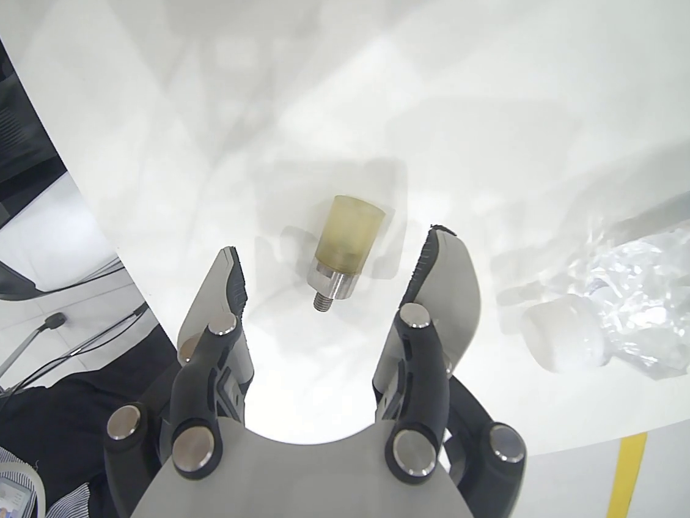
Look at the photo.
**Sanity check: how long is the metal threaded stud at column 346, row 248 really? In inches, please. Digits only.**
2.4

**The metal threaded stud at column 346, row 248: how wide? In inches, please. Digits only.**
1.0

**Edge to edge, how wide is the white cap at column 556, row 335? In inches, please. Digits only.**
1.2

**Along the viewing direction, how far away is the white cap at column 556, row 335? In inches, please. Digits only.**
4.7

